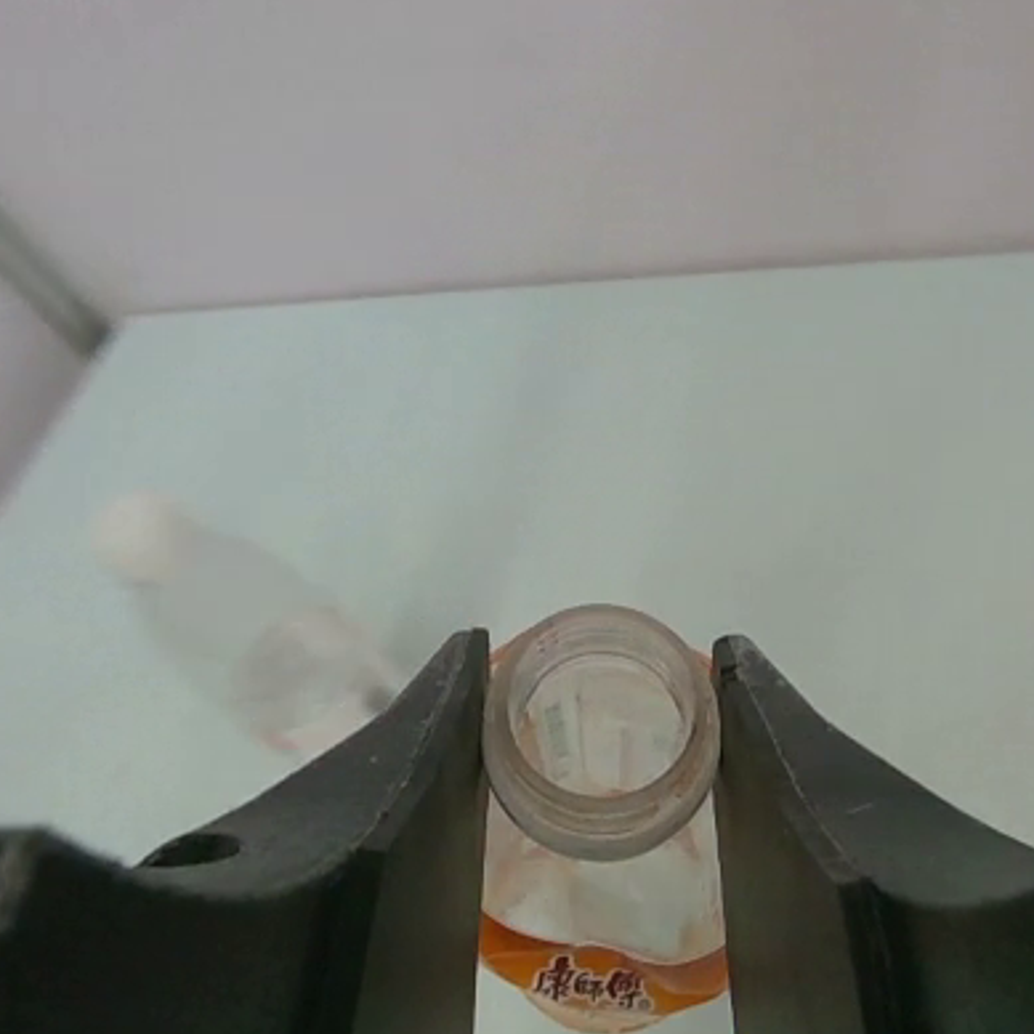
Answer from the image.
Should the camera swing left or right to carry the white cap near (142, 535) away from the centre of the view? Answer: right
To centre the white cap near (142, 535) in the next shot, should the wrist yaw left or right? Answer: left
